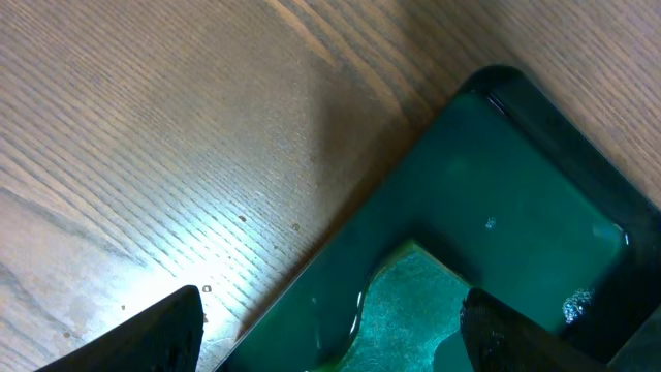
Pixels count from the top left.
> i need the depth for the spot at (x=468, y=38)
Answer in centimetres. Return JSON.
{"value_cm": 22.9}
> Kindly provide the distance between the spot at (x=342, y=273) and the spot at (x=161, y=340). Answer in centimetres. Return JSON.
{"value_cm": 16.5}
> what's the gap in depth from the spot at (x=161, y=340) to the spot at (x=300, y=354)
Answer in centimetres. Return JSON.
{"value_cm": 15.7}
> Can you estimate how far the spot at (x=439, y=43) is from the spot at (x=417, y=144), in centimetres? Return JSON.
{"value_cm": 7.0}
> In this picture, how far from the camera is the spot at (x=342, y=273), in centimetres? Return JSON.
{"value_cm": 23.0}
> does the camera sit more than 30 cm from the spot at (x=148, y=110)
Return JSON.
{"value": false}
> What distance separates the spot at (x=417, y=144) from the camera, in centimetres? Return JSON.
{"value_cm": 22.9}
